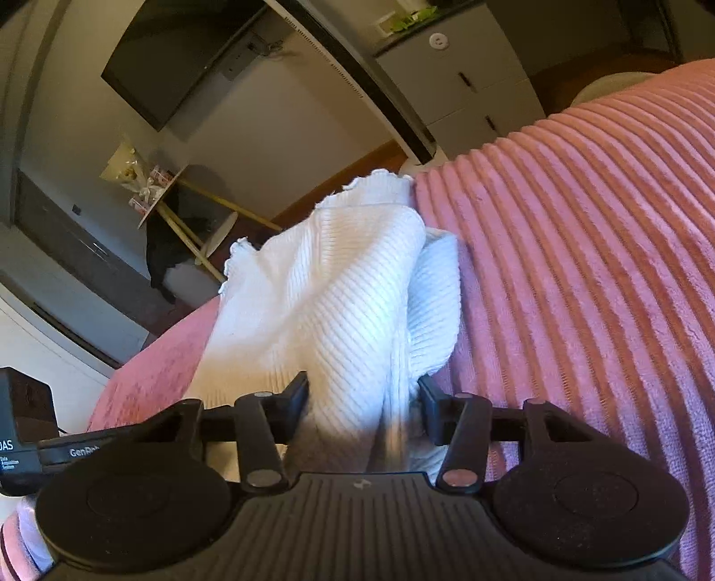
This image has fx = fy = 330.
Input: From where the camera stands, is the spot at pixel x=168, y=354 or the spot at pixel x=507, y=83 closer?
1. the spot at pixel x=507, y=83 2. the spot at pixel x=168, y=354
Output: 2.
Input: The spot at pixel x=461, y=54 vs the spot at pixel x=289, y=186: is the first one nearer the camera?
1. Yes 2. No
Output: 1.
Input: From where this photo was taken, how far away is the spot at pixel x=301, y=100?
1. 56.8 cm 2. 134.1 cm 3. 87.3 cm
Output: 2.
